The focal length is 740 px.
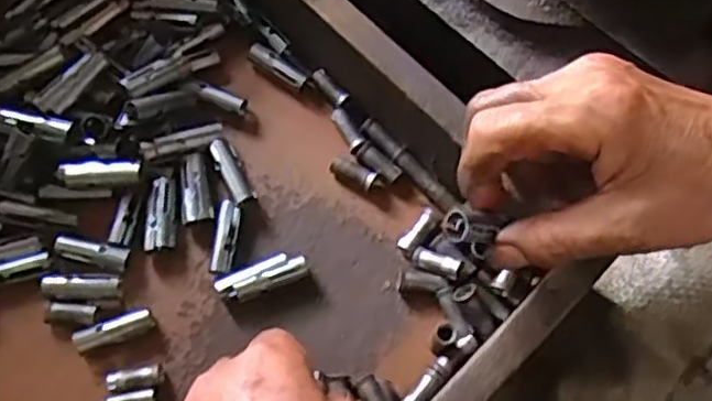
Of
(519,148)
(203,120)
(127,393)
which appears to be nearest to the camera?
(519,148)

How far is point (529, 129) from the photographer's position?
0.27 m

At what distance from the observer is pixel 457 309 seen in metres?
0.36

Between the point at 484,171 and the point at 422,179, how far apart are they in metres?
0.10

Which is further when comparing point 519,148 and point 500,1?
point 500,1

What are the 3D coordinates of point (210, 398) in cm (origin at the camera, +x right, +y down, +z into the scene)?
(-5.3, 7.2, 27.3)

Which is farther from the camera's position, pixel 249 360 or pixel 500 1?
pixel 500 1

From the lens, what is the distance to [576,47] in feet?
1.22

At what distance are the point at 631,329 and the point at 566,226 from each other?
0.11 meters

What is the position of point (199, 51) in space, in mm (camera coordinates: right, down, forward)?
(-87, -83, 408)

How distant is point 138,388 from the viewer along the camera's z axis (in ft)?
1.14

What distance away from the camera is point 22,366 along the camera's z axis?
0.36 m

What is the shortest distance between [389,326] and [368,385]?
1.38 inches

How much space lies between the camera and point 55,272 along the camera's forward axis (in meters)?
0.36

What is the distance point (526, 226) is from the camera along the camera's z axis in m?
0.28

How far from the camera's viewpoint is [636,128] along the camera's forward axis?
0.836 ft

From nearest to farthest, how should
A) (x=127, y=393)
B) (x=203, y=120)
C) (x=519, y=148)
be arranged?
(x=519, y=148), (x=127, y=393), (x=203, y=120)

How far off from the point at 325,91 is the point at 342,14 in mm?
52

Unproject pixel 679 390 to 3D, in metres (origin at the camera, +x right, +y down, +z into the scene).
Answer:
(0.153, 0.090, 0.352)

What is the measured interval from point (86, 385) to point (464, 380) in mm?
180

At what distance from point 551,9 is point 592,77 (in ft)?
0.38

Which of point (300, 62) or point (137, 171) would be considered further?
point (300, 62)

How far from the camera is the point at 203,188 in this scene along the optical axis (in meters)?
0.38
